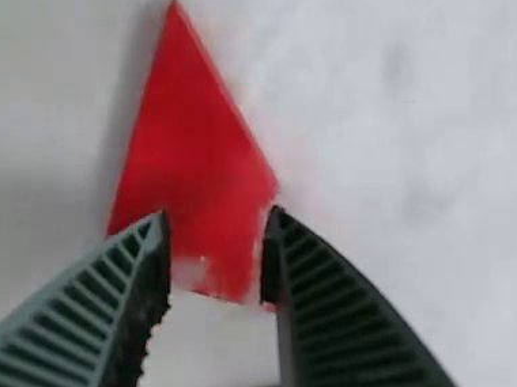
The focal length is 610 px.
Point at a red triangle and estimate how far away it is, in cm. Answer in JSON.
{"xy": [184, 147], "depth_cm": 14.0}
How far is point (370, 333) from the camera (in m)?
0.093
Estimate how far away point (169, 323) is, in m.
0.167
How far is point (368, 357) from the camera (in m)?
0.088
